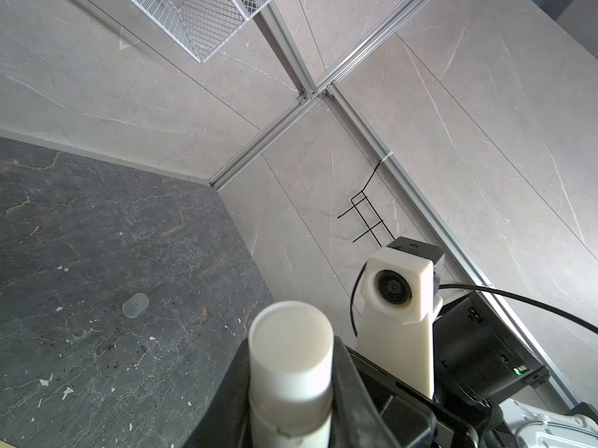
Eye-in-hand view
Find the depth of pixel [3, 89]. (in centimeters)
33.2 cm
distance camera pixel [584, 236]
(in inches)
22.0 in
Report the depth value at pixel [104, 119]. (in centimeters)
45.0 cm
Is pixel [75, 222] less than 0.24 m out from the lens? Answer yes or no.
no
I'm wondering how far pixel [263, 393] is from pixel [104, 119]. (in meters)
0.571 m
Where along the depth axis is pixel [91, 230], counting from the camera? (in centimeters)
38.7 cm
